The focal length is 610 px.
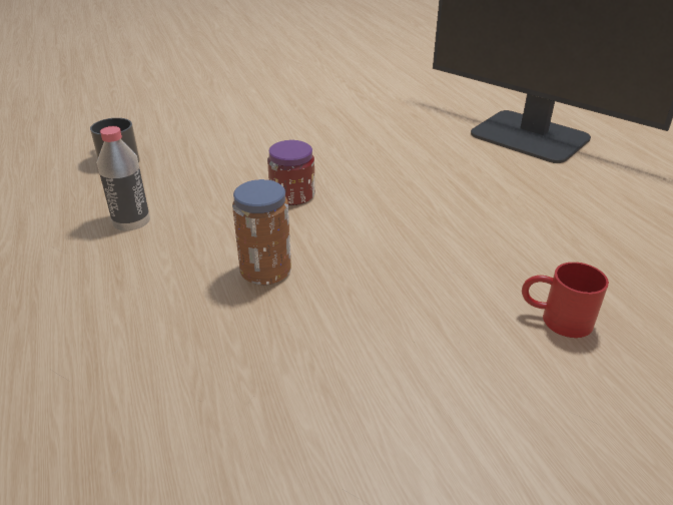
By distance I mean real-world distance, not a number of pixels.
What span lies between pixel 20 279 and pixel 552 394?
2.581ft

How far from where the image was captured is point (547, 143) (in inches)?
50.78

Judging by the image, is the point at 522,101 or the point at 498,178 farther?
the point at 522,101

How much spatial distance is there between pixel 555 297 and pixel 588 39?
0.609m

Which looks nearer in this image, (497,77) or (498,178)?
(498,178)

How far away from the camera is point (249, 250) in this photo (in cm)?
88.0

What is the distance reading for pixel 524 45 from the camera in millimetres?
1249

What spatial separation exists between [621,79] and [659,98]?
77mm

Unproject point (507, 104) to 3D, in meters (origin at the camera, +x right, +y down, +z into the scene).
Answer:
(0.417, -0.361, 1.485)

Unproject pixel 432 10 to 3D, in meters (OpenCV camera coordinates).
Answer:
(0.343, -0.868, 2.179)

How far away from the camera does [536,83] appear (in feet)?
4.164

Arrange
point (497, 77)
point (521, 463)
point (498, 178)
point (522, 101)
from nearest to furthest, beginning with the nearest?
point (521, 463) → point (498, 178) → point (497, 77) → point (522, 101)

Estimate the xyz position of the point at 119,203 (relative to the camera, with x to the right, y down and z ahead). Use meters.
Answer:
(-0.361, -0.081, 1.006)

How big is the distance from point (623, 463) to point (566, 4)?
0.866m

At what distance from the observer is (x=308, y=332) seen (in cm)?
83.8

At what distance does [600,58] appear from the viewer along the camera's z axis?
1163mm

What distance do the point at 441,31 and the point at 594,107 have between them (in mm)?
377

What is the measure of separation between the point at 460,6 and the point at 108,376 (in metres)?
1.030

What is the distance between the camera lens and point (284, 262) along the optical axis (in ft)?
2.984

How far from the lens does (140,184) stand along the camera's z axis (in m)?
1.016

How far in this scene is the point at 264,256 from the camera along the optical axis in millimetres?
882

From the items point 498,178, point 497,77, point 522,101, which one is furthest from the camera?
point 522,101
